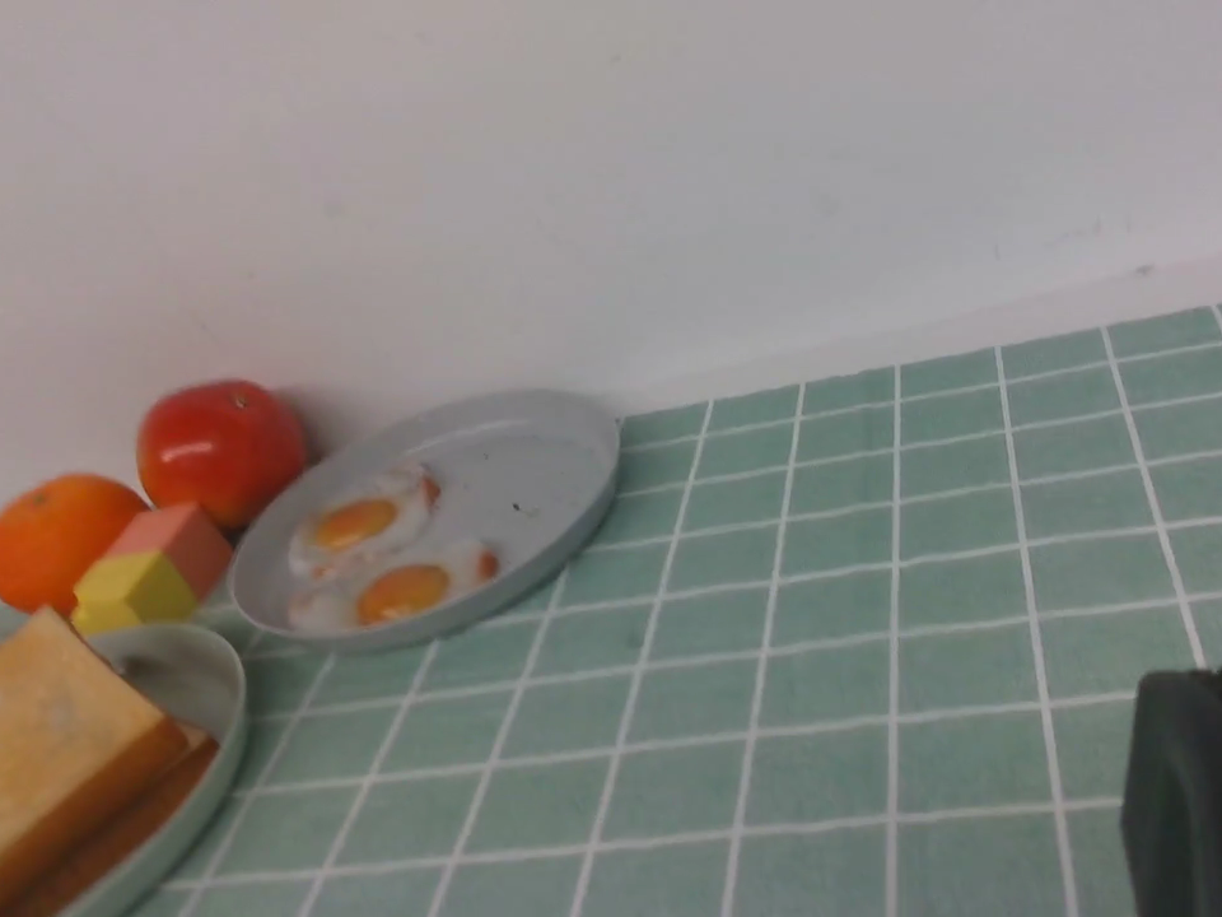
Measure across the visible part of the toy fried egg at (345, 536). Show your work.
True size: about 7.7 cm
Opposite edges: (291, 568), (437, 484)
Size in pixels = sqrt((437 - 291)^2 + (568 - 484)^2) = 168 px
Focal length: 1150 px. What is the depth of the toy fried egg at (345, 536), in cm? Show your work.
Depth = focal length * true size / size in pixels = 1150 * 7.7 / 168 = 52.7 cm
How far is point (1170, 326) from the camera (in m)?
0.53
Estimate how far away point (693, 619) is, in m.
0.45
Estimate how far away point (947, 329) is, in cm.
57.0
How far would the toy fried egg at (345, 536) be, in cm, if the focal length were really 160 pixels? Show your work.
Depth = focal length * true size / size in pixels = 160 * 7.7 / 168 = 7.3 cm
